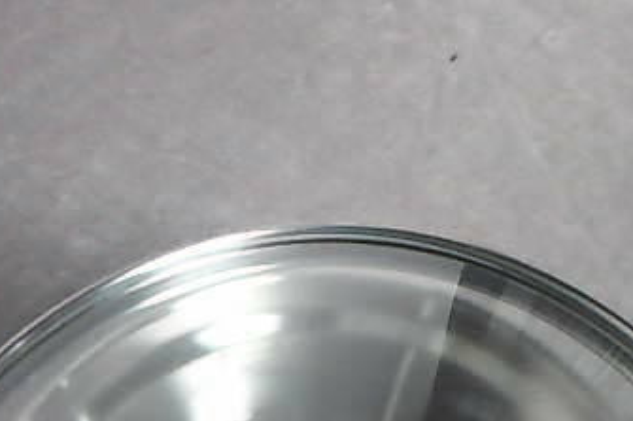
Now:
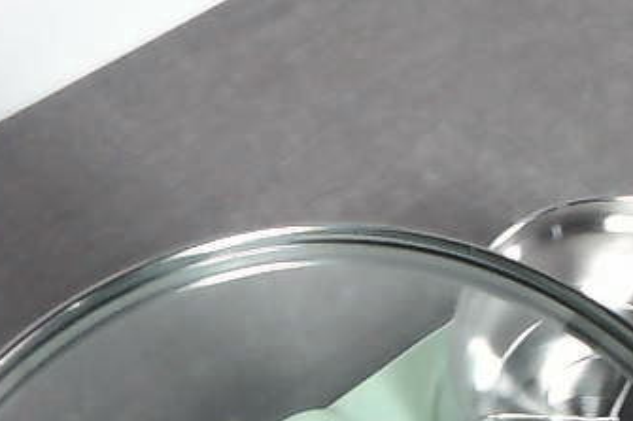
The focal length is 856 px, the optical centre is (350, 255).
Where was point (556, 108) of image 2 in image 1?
[256, 116]
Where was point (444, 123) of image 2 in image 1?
[100, 159]
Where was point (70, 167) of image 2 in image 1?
out of view
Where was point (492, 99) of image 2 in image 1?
[167, 114]
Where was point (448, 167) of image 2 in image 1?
[108, 222]
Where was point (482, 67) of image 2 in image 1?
[151, 71]
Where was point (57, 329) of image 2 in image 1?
moved
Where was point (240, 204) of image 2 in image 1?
out of view
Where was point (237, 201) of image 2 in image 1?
out of view
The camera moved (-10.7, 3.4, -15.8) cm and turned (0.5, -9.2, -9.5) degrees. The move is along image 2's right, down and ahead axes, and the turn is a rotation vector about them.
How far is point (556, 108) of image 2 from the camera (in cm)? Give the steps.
Match in image 1: (256, 116)
Lens distortion: small
Corrected for the turn = (256, 116) rotated by (-0.5, 9.2, 9.5) degrees = (417, 122)
Parallax in x = 417 - 556 = -139 px
Pixels from centre = 417 - 350 = 67 px
Depth = (focal length * move right - pixels from centre * move ahead) / parallax = (856 * (-10.7) - 67 * (-15.8)) / (-139) = (-9159.2 - (-1058.6)) / (-139) = -8100.6 / (-139) = 58.3 cm
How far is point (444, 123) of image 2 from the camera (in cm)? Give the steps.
Match in image 1: (100, 159)
Lens distortion: small
Corrected for the turn = (100, 159) rotated by (-0.5, 9.2, 9.5) degrees = (261, 142)
Parallax in x = 261 - 444 = -183 px
Pixels from centre = 261 - 350 = -89 px
Depth = (focal length * move right - pixels from centre * move ahead) / parallax = (856 * (-10.7) - (-89) * (-15.8)) / (-183) = (-9159.2 - 1406.2) / (-183) = -10565.4 / (-183) = 57.7 cm
